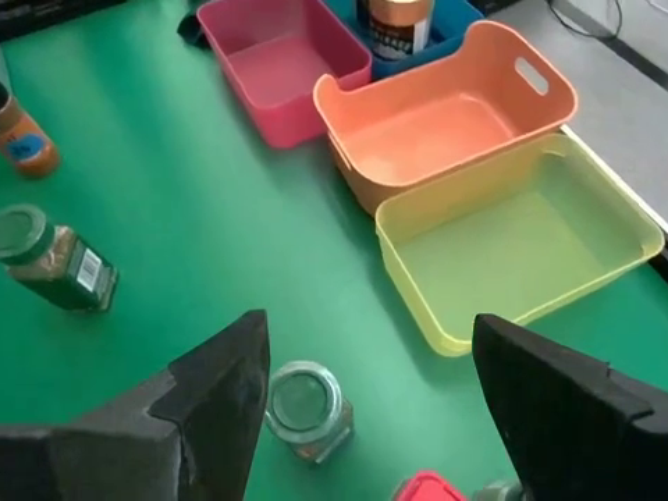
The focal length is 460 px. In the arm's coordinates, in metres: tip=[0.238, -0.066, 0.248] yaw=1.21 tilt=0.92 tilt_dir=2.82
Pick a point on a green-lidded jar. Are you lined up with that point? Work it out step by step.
Green-lidded jar: at (53, 263)
Where the gripper would land, going straight down: (368, 466)
Gap right in the picture ~ -0.223 m
Gap up in the picture ~ 0.124 m
Picture right, in the arm's axes = (cos(yaw), sin(yaw)) = (cos(1.21), sin(1.21)) = (0.353, 0.936)
Picture up, in the arm's axes = (-sin(yaw), cos(yaw)) = (-0.936, 0.353)
Move = gap right * picture right + gap up * picture up = -0.223 * (0.353, 0.936) + 0.124 * (-0.936, 0.353) = (-0.195, -0.165) m
Target = tip + move = (0.238, -0.066) + (-0.195, -0.165) = (0.043, -0.231) m
Length of the move = sqrt((-0.195)**2 + (-0.165)**2) = 0.255 m
Lined up (within 0.02 m)? 0.255 >= 0.02, so no
